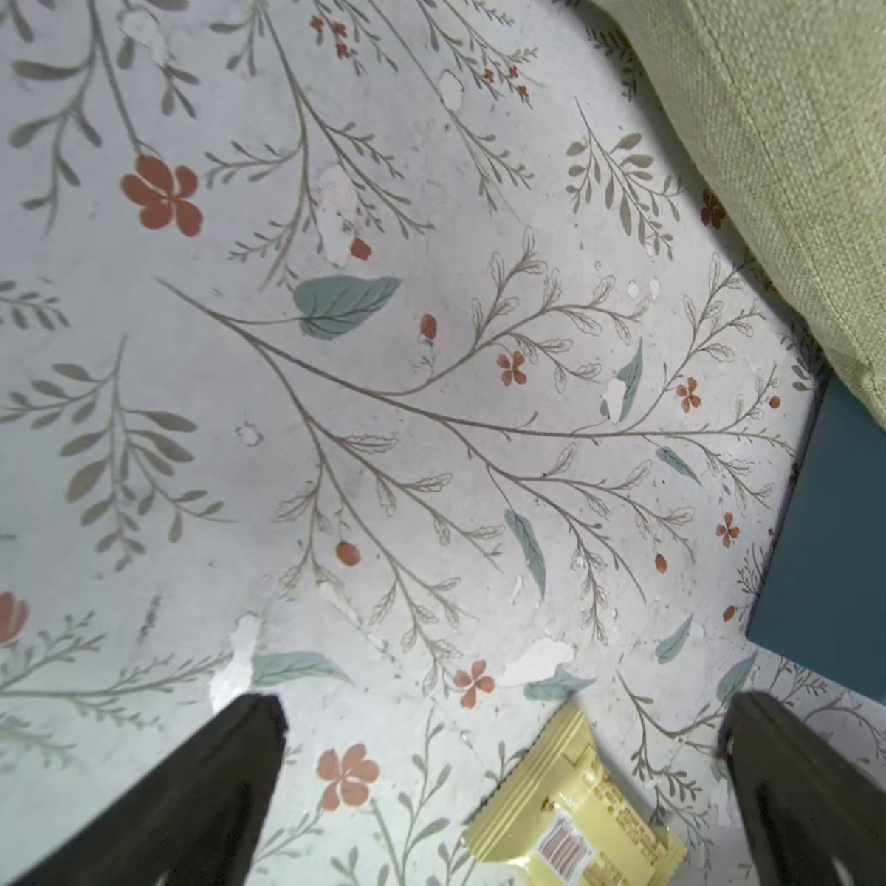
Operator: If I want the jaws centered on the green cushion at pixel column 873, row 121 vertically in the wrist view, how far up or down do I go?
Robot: Up by 99 millimetres
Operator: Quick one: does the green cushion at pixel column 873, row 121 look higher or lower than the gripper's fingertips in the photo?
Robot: Higher
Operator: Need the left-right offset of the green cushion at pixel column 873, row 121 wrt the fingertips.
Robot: Right by 92 millimetres
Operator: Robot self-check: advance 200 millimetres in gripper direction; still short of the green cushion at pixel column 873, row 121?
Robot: No
